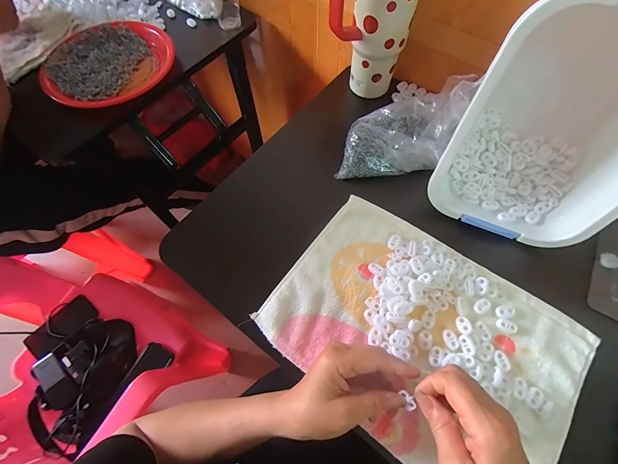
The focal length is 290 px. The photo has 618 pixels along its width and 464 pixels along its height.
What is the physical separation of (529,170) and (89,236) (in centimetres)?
115.1

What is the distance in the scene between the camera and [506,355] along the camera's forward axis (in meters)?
0.330

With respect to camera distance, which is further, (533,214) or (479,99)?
(533,214)

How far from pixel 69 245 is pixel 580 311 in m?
1.216

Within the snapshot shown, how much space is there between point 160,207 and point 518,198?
35.33 inches

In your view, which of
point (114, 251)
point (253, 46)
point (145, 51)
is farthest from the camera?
point (253, 46)

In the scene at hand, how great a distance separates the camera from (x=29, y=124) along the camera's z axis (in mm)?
521

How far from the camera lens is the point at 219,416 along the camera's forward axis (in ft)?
1.058

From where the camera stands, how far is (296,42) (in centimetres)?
63.6

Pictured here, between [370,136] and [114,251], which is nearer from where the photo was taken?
[370,136]

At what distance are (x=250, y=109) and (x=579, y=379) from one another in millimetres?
835

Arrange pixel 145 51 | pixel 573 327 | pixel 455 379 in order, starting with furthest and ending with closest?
pixel 145 51 > pixel 573 327 > pixel 455 379

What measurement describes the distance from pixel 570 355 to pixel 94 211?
0.960 metres

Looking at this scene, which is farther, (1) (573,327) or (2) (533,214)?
(2) (533,214)

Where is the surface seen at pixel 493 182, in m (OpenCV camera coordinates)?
(0.260, -0.070, 0.413)

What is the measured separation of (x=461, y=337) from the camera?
0.336 meters

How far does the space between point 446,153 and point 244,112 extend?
2.037 ft

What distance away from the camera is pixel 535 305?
35.7 cm

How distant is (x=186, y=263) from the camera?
17.55 inches

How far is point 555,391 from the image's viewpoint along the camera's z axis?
315 mm

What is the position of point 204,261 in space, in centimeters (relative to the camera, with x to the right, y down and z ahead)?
(-16.5, 4.7, 46.4)

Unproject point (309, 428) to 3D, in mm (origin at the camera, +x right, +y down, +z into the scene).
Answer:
(1, 177, 264)

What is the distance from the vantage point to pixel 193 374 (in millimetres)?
736
